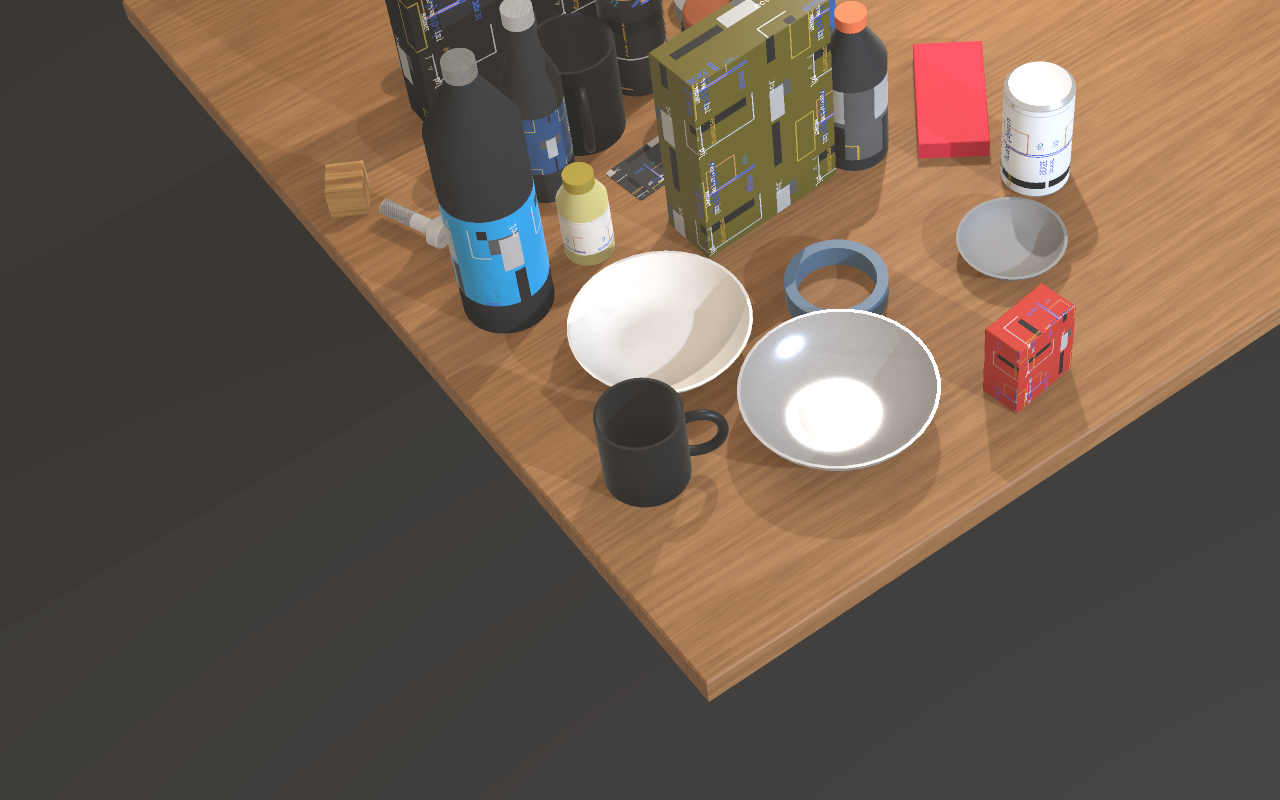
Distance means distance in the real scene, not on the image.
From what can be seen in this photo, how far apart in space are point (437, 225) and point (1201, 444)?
107.1 centimetres

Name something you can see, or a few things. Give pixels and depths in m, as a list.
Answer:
- bowl (838, 389): 2.066 m
- bottle (858, 90): 2.150 m

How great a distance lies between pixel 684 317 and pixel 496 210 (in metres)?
0.224

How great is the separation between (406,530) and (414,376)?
24.2 centimetres

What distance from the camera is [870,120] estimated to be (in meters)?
2.185

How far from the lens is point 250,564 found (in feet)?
9.186

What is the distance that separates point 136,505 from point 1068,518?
115.4cm

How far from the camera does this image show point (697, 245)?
7.176ft

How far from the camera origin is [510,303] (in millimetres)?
2116

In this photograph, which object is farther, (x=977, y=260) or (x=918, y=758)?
(x=918, y=758)

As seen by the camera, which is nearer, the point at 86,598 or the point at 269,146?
the point at 269,146

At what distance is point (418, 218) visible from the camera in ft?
7.284

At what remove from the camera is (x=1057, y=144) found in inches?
84.09

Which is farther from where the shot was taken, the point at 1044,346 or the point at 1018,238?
the point at 1018,238

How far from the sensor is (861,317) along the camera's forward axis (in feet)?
6.801

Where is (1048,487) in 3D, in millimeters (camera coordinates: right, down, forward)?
(493, 106, 2758)

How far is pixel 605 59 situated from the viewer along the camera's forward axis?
2.203m

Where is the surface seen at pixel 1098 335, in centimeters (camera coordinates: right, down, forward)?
(41.8, -5.9, 208.1)
